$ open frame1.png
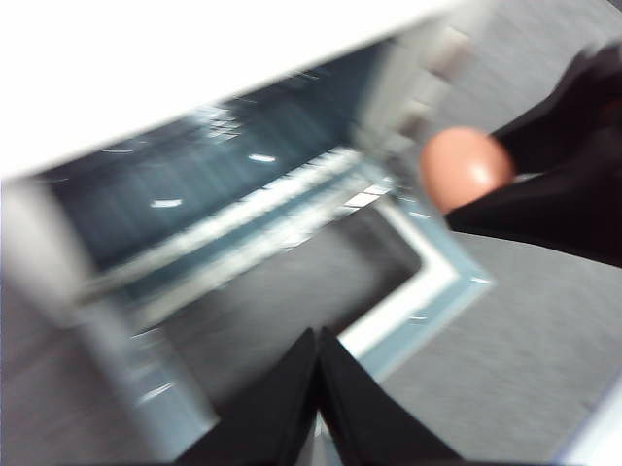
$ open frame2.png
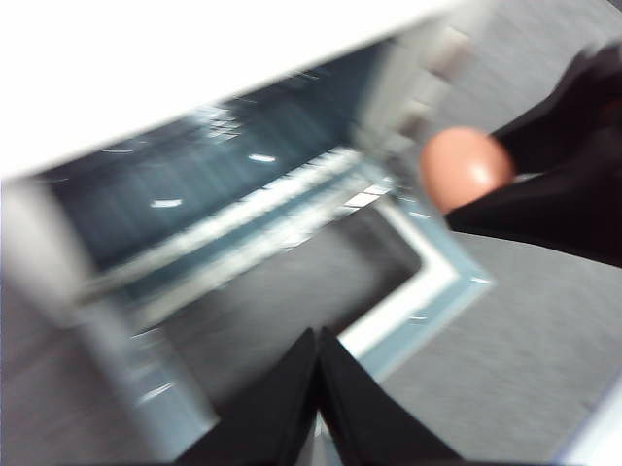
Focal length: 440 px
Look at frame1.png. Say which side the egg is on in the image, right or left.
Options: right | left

right

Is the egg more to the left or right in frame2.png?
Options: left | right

right

